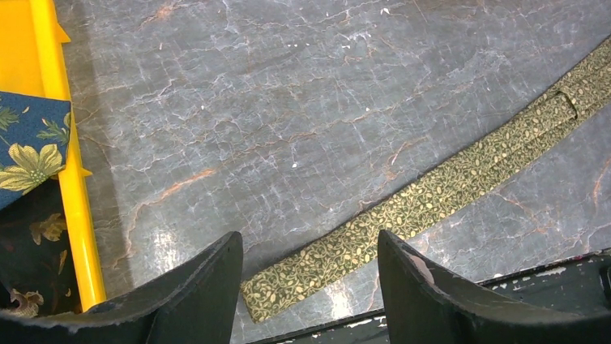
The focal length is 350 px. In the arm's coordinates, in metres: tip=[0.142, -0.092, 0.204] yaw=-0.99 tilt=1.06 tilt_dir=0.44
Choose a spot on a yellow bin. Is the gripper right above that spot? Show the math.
Yellow bin: pixel (15, 38)
Where the gripper would land: (261, 247)
Error right in the picture ≈ -0.219 m
Error up in the picture ≈ 0.183 m
Picture right, in the arm's axes = (cos(yaw), sin(yaw)) = (cos(-0.99), sin(-0.99)) = (0.549, -0.836)
Picture up, in the arm's axes = (-sin(yaw), cos(yaw)) = (0.836, 0.549)
Move = error right × picture right + error up × picture up = -0.219 × (0.549, -0.836) + 0.183 × (0.836, 0.549) = (0.033, 0.284) m
New position = tip + move = (0.142, -0.092) + (0.033, 0.284) = (0.175, 0.192) m
Distance to move = √(0.033² + 0.284²) = 0.286 m
Lined up (within 0.02 m)? 0.286 ≥ 0.02, so no
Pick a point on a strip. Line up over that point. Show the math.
Strip: pixel (468, 174)
Where the gripper would land: (261, 247)
Error right in the picture ≈ 0.234 m
Error up in the picture ≈ 0.081 m
Picture right, in the arm's axes = (cos(yaw), sin(yaw)) = (cos(-0.99), sin(-0.99)) = (0.549, -0.836)
Picture up, in the arm's axes = (-sin(yaw), cos(yaw)) = (0.836, 0.549)
Move = error right × picture right + error up × picture up = 0.234 × (0.549, -0.836) + 0.081 × (0.836, 0.549) = (0.196, -0.151) m
New position = tip + move = (0.142, -0.092) + (0.196, -0.151) = (0.338, -0.243) m
Distance to move = √(0.196² + (-0.151)²) = 0.247 m
Lined up before moving (within 0.02 m)? 0.247 ≥ 0.02, so no
